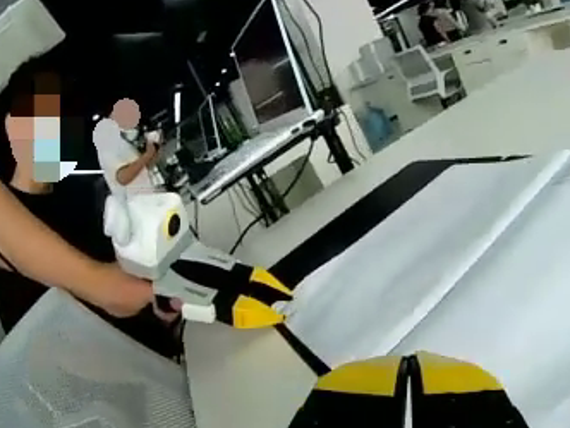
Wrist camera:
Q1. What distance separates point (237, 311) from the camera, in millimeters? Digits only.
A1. 333

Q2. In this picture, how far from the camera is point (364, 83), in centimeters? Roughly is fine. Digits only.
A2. 410

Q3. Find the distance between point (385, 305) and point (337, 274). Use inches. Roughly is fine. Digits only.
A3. 4

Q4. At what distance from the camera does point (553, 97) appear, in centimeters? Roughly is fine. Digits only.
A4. 46

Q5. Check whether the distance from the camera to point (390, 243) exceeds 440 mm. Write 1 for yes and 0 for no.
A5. 0

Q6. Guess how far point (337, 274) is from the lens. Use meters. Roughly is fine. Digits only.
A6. 0.36

